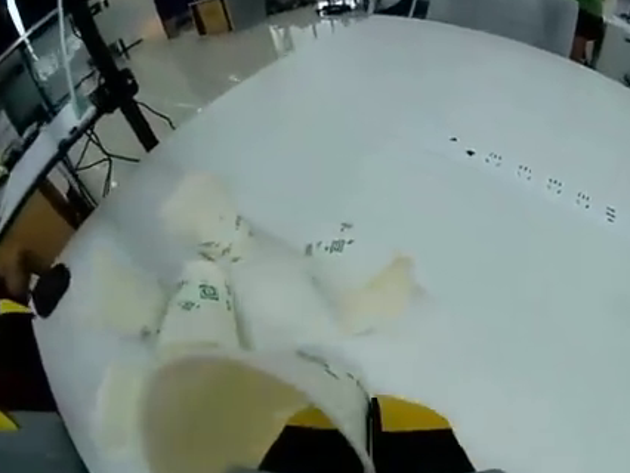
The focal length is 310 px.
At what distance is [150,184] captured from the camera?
45.6 centimetres

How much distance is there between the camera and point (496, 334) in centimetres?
21.7

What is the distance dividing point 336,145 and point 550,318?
12.93 inches

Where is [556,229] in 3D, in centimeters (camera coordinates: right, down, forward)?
(25.5, -0.9, 25.7)

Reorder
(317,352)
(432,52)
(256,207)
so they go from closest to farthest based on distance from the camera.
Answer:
(317,352) < (256,207) < (432,52)

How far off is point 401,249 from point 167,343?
0.22 metres

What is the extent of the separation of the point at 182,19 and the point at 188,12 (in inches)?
7.00

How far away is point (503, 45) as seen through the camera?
1.856ft

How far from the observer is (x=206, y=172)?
1.418ft

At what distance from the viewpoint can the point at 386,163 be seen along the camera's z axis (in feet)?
1.19

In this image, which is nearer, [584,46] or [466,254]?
[466,254]

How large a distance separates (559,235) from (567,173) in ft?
0.38

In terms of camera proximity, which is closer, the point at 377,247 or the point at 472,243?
the point at 377,247

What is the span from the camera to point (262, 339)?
0.869 ft

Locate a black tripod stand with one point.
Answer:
(99,65)

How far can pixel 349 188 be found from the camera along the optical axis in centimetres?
34.9

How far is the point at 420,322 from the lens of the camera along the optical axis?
24.2 cm

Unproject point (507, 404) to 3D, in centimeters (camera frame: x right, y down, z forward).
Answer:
(14.6, 13.4, 18.1)
